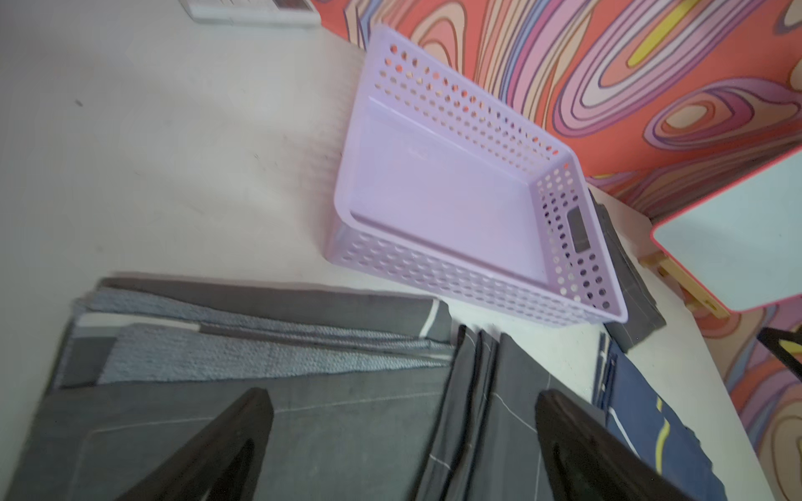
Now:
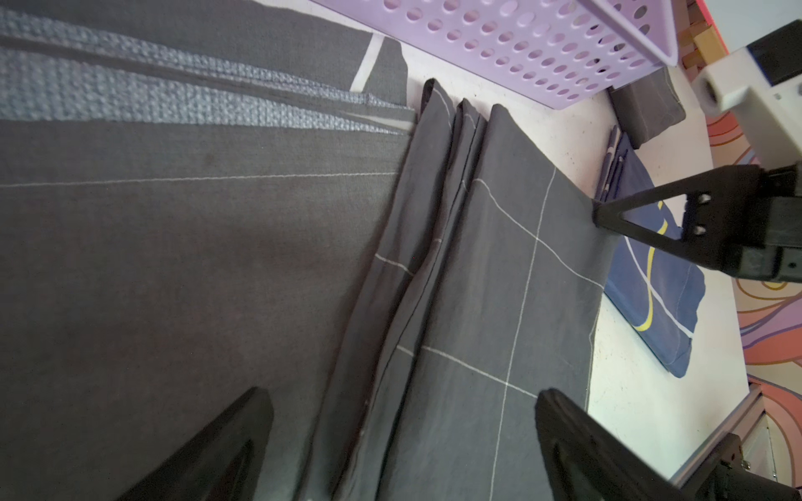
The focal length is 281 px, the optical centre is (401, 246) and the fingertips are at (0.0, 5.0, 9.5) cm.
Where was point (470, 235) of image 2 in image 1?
[491, 438]
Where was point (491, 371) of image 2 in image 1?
out of view
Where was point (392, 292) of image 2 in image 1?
[440, 486]
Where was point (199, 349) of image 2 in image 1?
out of view
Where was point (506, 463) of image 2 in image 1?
out of view
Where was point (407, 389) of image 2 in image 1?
out of view
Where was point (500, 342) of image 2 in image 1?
out of view
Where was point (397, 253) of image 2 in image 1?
[443, 454]
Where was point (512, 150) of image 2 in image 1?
[517, 365]
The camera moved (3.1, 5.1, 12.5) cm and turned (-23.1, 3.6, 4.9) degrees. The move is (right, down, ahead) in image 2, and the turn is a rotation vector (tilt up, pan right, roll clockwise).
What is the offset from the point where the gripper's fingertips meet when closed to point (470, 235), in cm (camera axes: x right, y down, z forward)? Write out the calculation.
In image 1: (491, 438)
Lens distortion: small, but non-square pixels can throw off triangulation
Estimated depth: about 16.6 cm
Right of the camera = (x - centre x) * depth / focal length = (470 - 401) * 16.6 / 281 = 4.1 cm
Down from the camera = (y - centre y) * depth / focal length = (235 - 246) * 16.6 / 281 = -0.6 cm
Offset = (right, down, depth) - fingertips = (4.1, -0.6, 16.6) - (0.0, 5.0, 9.5) = (4.1, -5.6, 7.1) cm
Between the fingers? no
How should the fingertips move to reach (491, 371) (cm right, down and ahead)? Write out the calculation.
In image 1: out of view, so can't triangulate
Estimated depth: about 16.5 cm
Right of the camera: about 5.3 cm
Down from the camera: about 6.9 cm
Offset = (right, down, depth) - fingertips = (5.3, 6.9, 16.5) - (0.0, 5.0, 9.5) = (5.3, 1.9, 7.0) cm
Between the fingers? no
